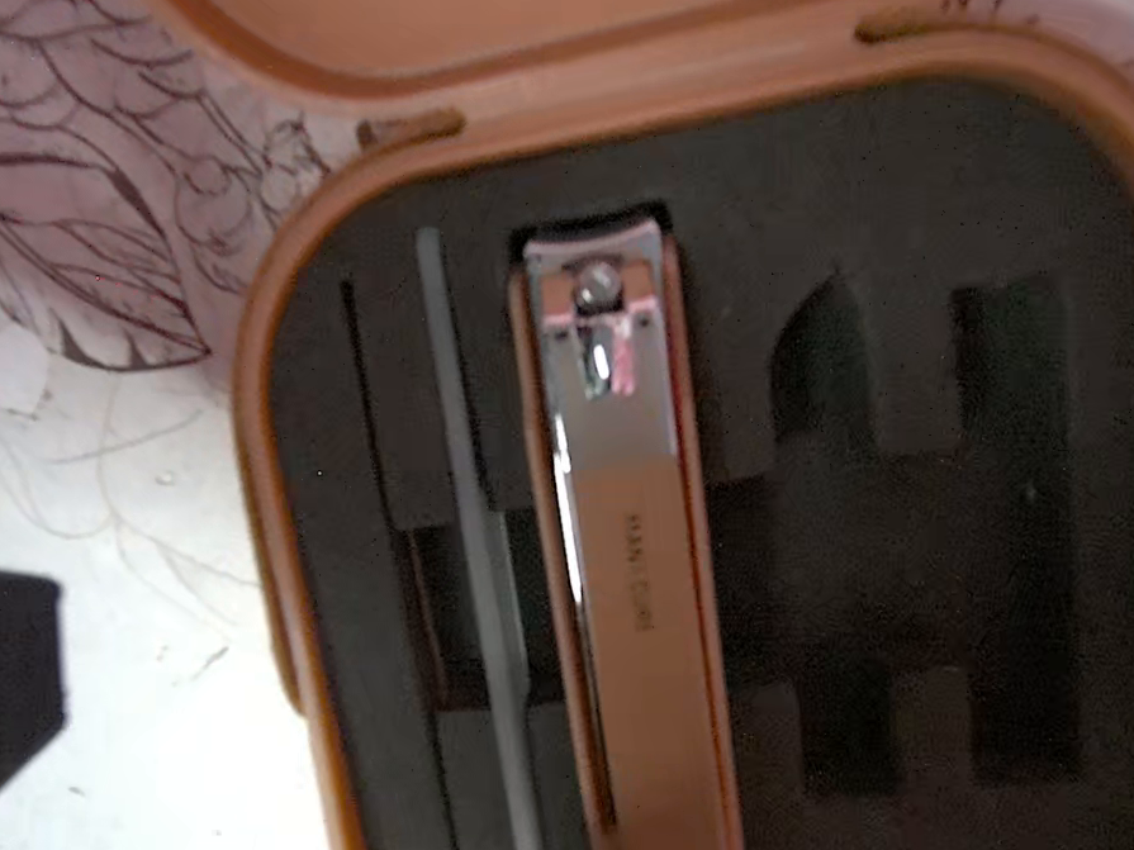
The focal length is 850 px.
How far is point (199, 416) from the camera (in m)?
0.124
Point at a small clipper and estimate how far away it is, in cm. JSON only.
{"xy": [599, 322], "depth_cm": 9.5}
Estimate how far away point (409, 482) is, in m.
0.103
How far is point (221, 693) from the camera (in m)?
0.132
